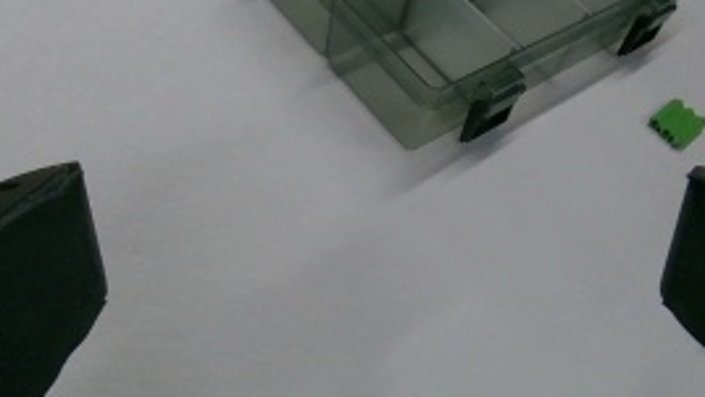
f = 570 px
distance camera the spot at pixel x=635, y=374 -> Roughly 21 centimetres.
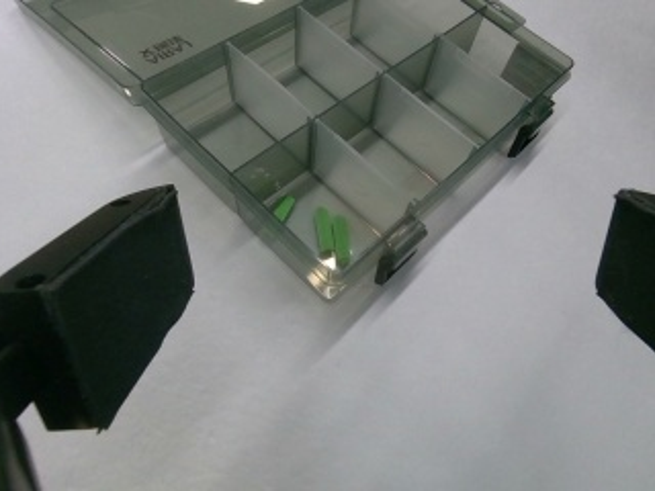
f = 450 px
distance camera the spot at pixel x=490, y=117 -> Roughly 25 centimetres.
